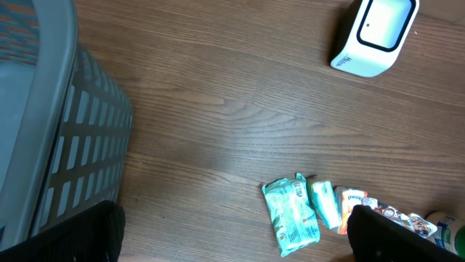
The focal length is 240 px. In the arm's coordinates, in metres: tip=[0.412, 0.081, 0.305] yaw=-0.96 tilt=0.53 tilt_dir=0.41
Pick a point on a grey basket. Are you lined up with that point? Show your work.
Grey basket: at (52, 124)
Where the gripper would land: (211, 161)
Offset right in the picture: about -0.092 m
Offset up in the picture: about 0.038 m
Picture right, in the arm's axes = (cos(yaw), sin(yaw)) = (cos(-0.96), sin(-0.96)) = (0.574, -0.819)
Picture up, in the arm's axes = (-sin(yaw), cos(yaw)) = (0.819, 0.574)
Move = offset right * picture right + offset up * picture up = -0.092 * (0.574, -0.819) + 0.038 * (0.819, 0.574) = (-0.022, 0.097) m
Goal = tip + move = (0.412, 0.081) + (-0.022, 0.097) = (0.390, 0.178) m
Distance to move = sqrt((-0.022)^2 + 0.097^2) = 0.099 m
Lined up (within 0.02 m)? 0.099 >= 0.02, so no
